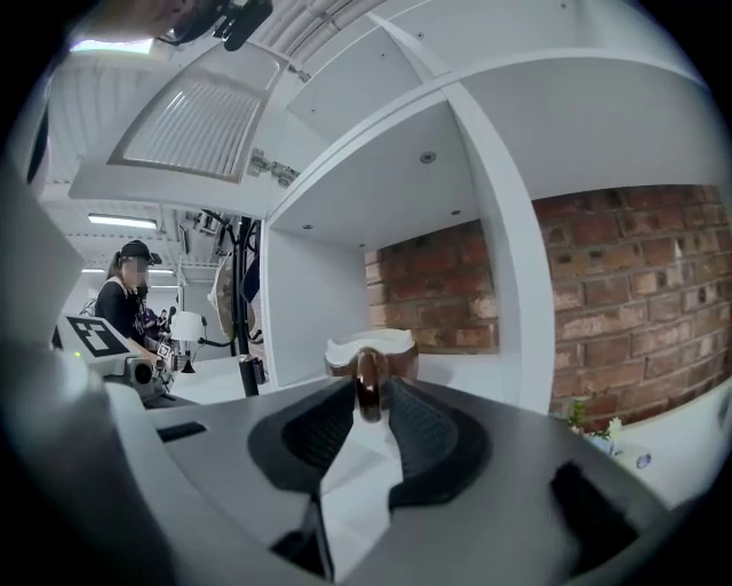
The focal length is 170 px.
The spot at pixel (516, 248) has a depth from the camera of 6.1 centimetres.
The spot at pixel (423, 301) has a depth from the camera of 39.5 centimetres.
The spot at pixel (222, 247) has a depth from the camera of 229.4 centimetres.
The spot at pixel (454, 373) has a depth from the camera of 21.4 centimetres.
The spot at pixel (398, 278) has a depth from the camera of 43.4 centimetres.
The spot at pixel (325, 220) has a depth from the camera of 23.2 centimetres.
